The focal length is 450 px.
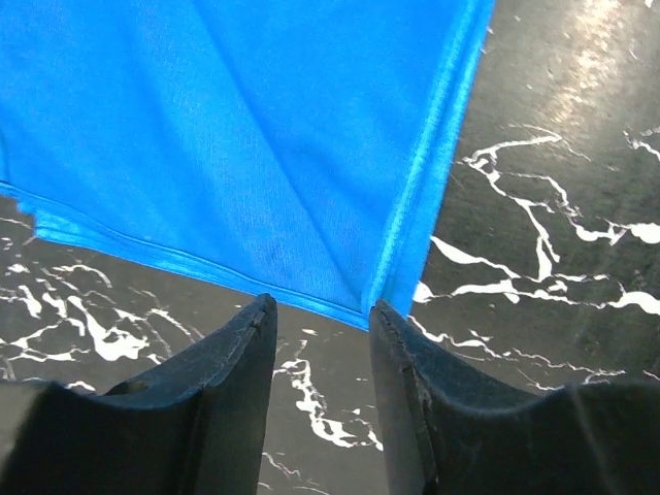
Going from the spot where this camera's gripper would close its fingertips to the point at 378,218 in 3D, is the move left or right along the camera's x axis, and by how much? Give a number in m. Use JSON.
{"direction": "right", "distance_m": 0.027}

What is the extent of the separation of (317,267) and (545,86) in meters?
0.135

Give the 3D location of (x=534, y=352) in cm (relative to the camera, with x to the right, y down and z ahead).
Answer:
(10.6, 5.4, 22.9)

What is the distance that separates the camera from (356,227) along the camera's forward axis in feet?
0.722

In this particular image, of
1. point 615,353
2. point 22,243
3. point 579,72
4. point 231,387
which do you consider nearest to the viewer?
point 231,387

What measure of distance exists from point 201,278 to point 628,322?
0.733 feet

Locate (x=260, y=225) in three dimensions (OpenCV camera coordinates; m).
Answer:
(-0.037, -0.012, 0.236)

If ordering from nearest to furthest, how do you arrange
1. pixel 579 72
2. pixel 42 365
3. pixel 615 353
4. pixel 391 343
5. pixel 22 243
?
pixel 391 343
pixel 579 72
pixel 615 353
pixel 22 243
pixel 42 365

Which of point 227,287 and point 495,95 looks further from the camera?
point 227,287

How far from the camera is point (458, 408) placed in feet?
0.176

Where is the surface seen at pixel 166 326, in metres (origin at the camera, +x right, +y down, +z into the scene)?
(-0.101, 0.049, 0.273)

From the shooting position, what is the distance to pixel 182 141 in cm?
23.3

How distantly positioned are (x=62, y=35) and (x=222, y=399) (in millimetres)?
236

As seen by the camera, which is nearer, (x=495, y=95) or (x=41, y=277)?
(x=495, y=95)

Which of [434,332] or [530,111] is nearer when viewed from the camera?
[530,111]

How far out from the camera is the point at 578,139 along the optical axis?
7.78 inches

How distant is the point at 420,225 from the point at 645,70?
0.113m

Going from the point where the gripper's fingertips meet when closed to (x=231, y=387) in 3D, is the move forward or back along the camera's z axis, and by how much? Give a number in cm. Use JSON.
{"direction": "back", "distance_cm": 6.8}

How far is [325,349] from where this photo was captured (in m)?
0.255

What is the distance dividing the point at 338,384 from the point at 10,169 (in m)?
0.226

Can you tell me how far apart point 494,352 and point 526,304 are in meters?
0.031

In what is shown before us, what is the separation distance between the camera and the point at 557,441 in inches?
1.38

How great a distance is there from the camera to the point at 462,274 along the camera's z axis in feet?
0.741

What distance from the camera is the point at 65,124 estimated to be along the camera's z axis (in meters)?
0.240

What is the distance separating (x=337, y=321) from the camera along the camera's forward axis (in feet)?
0.814

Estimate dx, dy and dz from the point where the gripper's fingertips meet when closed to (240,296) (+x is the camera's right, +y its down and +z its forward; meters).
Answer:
(-0.048, 0.009, 0.107)

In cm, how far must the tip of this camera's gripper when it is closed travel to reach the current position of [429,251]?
9.5
